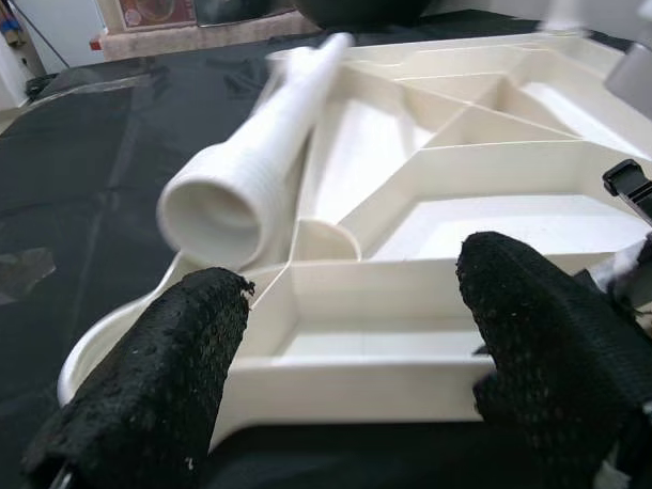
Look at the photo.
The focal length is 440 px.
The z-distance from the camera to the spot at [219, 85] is 54.4 cm.
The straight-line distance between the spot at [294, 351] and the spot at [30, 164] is 32.0 cm.
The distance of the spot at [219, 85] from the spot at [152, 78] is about 12.7 cm.
